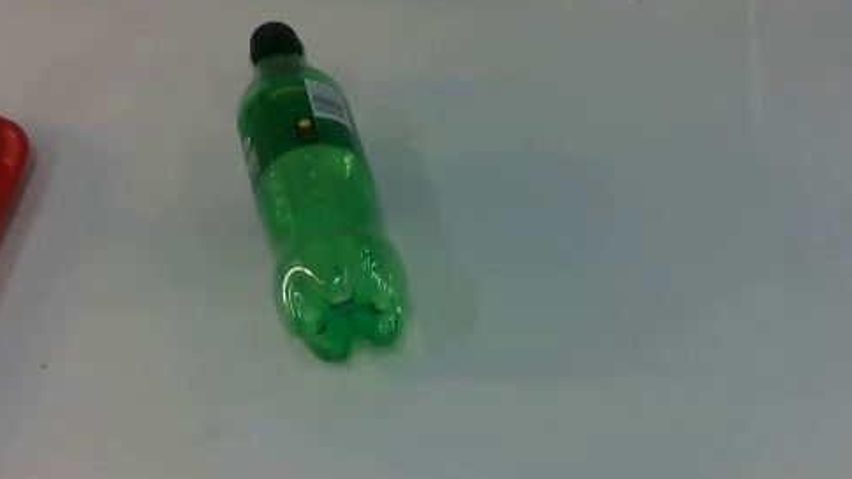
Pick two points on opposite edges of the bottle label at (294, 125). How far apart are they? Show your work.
True size ≈ 5.6 cm
Edge pixels: (242, 143), (347, 108)
Size in the image = √((347 − 242)² + (143 − 108)²) = 111 px
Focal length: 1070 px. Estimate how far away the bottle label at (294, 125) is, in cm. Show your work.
Distance = focal length × true size / size in the image = 1070 × 5.6 / 111 = 54.0 cm
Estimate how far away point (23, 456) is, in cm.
49.0
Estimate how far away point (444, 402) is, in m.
0.50
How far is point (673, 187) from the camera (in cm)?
58.9
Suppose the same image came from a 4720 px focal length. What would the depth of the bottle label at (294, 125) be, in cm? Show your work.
Distance = focal length × true size / size in the image = 4720 × 5.6 / 111 = 238.1 cm
